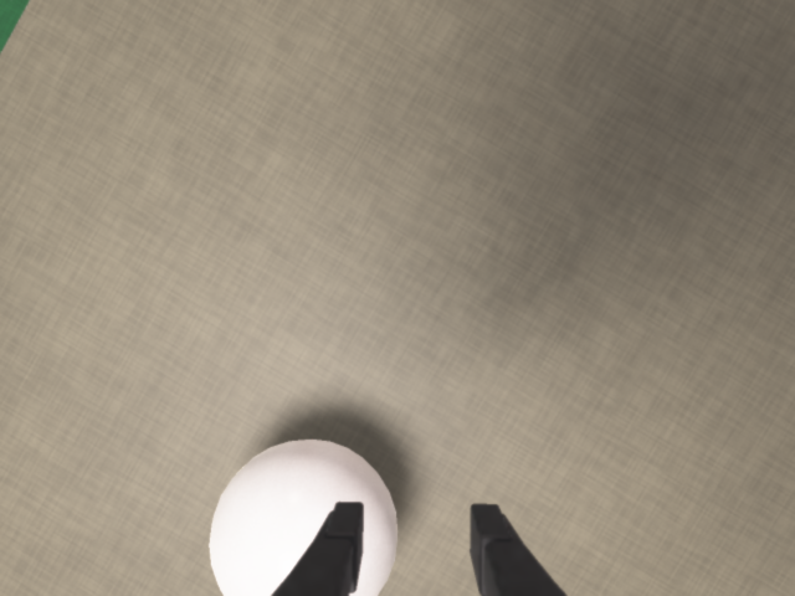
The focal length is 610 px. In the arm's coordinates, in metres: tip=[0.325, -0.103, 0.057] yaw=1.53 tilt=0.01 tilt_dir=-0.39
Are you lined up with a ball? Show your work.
Ball: pixel (292, 513)
Spot straight below the gripper: (413, 409)
Offset right in the image ~ -0.038 m
Offset up in the image ~ -0.021 m
Image right, in the arm's axes = (cos(yaw), sin(yaw)) = (cos(1.53), sin(1.53)) = (0.041, 0.999)
Image up, in the arm's axes = (-sin(yaw), cos(yaw)) = (-0.999, 0.041)
Move = offset right * image right + offset up * image up = -0.038 * (0.041, 0.999) + (-0.021) * (-0.999, 0.041) = (0.019, -0.039) m
New position = tip + move = (0.325, -0.103) + (0.019, -0.039) = (0.344, -0.142) m
Length of the move = sqrt(0.019**2 + (-0.039)**2) = 0.043 m
Lined up (within 0.02 m)? 0.043 >= 0.02, so no
